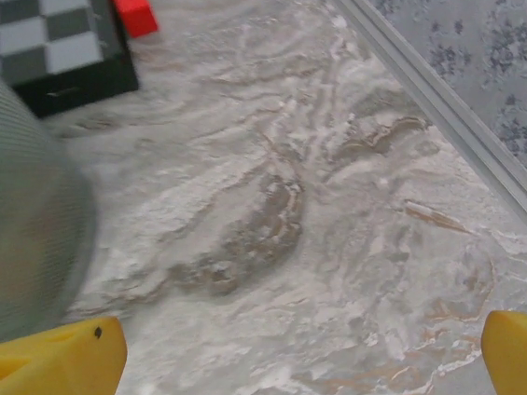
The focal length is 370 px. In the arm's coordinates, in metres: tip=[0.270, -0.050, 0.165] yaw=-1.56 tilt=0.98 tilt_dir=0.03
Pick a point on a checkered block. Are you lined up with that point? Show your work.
Checkered block: pixel (56, 36)
Spot straight below the gripper: (312, 377)
Error right in the picture ≈ -0.213 m
Error up in the picture ≈ 0.267 m
Picture right, in the arm's axes = (cos(yaw), sin(yaw)) = (cos(-1.56), sin(-1.56)) = (0.011, -1.000)
Picture up, in the arm's axes = (-sin(yaw), cos(yaw)) = (1.000, 0.011)
Move = error right * picture right + error up * picture up = -0.213 * (0.011, -1.000) + 0.267 * (1.000, 0.011) = (0.265, 0.216) m
New position = tip + move = (0.270, -0.050) + (0.265, 0.216) = (0.535, 0.166) m
Length of the move = sqrt(0.265^2 + 0.216^2) = 0.342 m
Lined up (within 0.02 m)? 0.342 >= 0.02, so no
